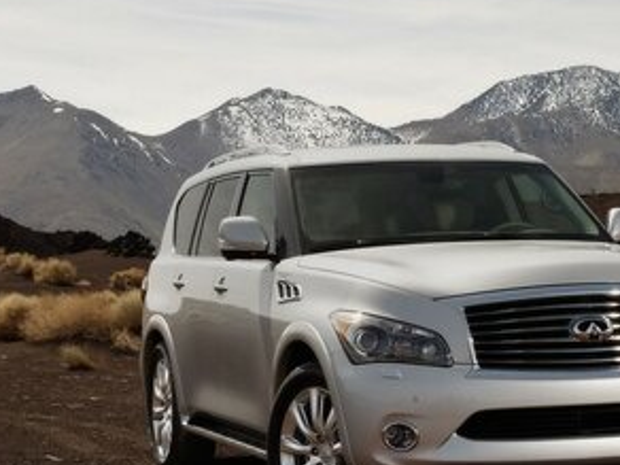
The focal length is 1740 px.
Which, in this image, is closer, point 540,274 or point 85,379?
point 540,274

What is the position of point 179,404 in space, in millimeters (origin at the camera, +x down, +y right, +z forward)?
(1125, -854, 11374)

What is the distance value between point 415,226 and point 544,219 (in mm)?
847

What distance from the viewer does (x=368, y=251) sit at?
942 cm

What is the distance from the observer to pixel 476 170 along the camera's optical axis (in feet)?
34.3

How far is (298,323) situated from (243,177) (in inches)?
88.2

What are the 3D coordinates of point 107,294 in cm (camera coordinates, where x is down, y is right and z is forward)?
(103, -340, 2918)

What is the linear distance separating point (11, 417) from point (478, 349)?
8.70 m

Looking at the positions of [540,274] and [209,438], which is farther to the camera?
[209,438]

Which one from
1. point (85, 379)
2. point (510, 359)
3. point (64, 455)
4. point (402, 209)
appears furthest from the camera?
point (85, 379)

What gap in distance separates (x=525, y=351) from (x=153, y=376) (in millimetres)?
4443

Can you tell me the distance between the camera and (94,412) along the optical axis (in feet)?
55.0

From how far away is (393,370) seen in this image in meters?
8.33

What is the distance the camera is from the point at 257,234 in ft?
31.6

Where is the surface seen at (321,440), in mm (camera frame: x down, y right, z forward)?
(1062, 60, 8869)

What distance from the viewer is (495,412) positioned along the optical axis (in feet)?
27.1

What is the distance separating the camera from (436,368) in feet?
27.2

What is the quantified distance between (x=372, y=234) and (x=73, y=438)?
17.7ft

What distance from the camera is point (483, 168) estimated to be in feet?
34.4

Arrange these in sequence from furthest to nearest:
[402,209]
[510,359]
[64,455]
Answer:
[64,455]
[402,209]
[510,359]

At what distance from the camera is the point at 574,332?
27.5 ft

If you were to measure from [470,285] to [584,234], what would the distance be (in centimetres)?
191

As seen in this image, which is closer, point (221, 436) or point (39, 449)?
point (221, 436)
